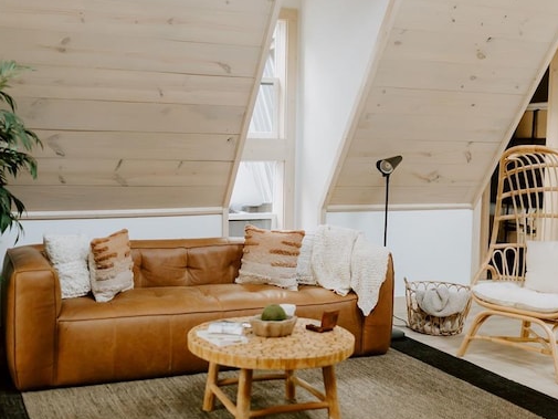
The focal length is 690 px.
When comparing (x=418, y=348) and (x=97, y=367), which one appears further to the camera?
(x=418, y=348)

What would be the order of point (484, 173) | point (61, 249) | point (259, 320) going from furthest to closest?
1. point (484, 173)
2. point (61, 249)
3. point (259, 320)

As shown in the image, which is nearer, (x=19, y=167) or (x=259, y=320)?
(x=259, y=320)

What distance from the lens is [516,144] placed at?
672cm

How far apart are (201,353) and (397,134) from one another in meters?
2.46

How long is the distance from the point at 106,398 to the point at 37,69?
5.47ft

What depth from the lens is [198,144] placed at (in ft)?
13.7

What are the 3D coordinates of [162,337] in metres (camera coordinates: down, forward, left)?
(0.63, 3.39, 0.57)

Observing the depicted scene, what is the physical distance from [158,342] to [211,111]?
55.4 inches

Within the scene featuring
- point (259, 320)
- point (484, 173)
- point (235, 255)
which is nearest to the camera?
point (259, 320)

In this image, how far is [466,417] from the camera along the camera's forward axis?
298cm

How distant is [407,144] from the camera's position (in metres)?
4.76

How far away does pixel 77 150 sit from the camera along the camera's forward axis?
3917 mm

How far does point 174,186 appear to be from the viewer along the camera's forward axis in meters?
4.36

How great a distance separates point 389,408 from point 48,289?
1623mm

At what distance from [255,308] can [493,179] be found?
396 centimetres

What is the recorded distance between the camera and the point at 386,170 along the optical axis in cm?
447

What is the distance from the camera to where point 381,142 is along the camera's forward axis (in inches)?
183

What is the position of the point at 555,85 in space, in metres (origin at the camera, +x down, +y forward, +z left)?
(-0.97, 5.44, -2.16)

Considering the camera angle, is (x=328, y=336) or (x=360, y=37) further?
(x=360, y=37)

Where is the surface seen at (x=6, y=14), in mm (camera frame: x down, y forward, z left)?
(-921, 3271, 1292)

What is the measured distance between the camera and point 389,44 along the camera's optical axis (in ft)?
13.5

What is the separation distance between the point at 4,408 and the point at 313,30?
3.20m
